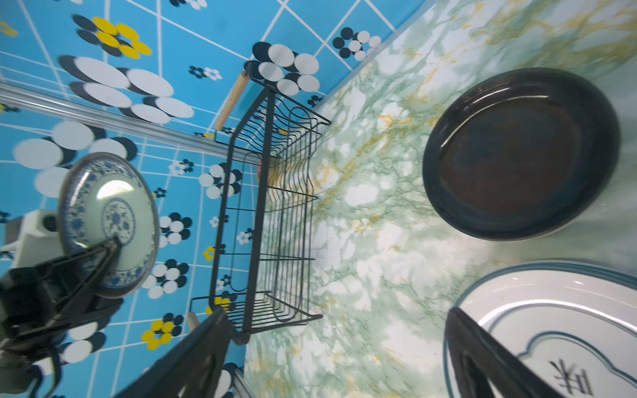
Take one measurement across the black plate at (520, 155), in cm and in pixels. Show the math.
Actual size ≈ 14.4 cm
Opposite edges: (470, 88), (572, 220)
Apparent size = √((572 - 470)² + (220 - 88)²) = 167 px
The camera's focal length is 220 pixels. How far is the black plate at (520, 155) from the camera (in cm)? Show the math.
Distance = focal length × actual size / apparent size = 220 × 14.4 / 167 = 19.0 cm
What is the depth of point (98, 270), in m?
0.25
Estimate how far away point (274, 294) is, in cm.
52.8
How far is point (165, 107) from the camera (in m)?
0.65
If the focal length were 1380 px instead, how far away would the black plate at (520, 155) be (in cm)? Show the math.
Distance = focal length × actual size / apparent size = 1380 × 14.4 / 167 = 119.0 cm
